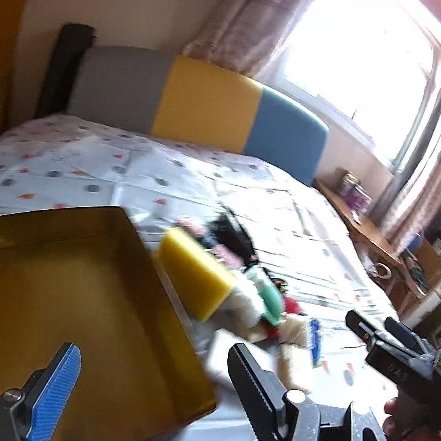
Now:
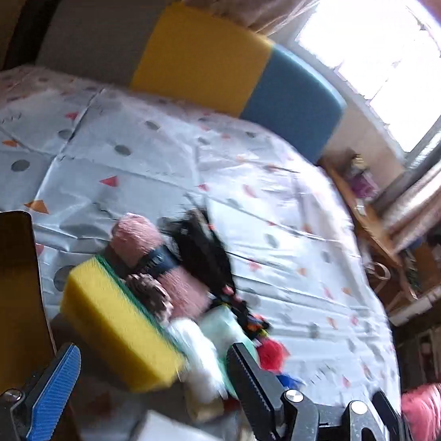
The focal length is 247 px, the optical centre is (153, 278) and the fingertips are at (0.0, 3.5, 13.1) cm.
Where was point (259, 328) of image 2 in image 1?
[281, 284]
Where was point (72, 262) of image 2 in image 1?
[150, 245]
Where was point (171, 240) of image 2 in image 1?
[211, 232]
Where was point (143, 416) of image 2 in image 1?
[213, 333]
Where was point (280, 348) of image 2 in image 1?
[297, 304]
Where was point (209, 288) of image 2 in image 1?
[242, 257]
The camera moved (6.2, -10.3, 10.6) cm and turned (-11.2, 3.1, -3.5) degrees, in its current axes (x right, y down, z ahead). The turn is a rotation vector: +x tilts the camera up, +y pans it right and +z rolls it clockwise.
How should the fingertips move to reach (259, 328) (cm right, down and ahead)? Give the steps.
Match in image 1: (281, 284)
Lens distortion: large, but it has little effect on this depth
Without the rotation = (281, 284) rotated by (11.2, -3.1, 3.5) degrees = (267, 243)
Parallax in y = 243 - 328 = -85 px
Pixels from centre = 243 - 278 = -35 px
Depth = (focal length * move down - pixels from centre * move ahead) / parallax = (247 * (-10.3) - (-35) * 10.6) / (-85) = (-2544.1 - (-371)) / (-85) = -2173.1 / (-85) = 25.6 cm
Right of the camera ~ 12.0 cm
Down from the camera ~ 5.6 cm
Offset = (right, down, depth) - fingertips = (12.0, 5.6, 25.6) - (0.0, 3.5, 13.1) = (12.0, 2.1, 12.5) cm
Between the fingers? no
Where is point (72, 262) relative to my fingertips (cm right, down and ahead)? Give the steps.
Match in image 1: (150, 245)
Lens distortion: small
Without the rotation = (150, 245) rotated by (11.2, -3.1, 3.5) degrees = (140, 193)
Parallax in y = 193 - 262 = -69 px
Pixels from centre = 193 - 278 = -85 px
Depth = (focal length * move down - pixels from centre * move ahead) / parallax = (247 * (-10.3) - (-85) * 10.6) / (-69) = (-2544.1 - (-901)) / (-69) = -1643.1 / (-69) = 23.8 cm
Right of the camera ~ -8.1 cm
Down from the camera ~ -1.7 cm
Offset = (right, down, depth) - fingertips = (-8.1, -1.7, 23.8) - (0.0, 3.5, 13.1) = (-8.1, -5.2, 10.7) cm
Between the fingers? no
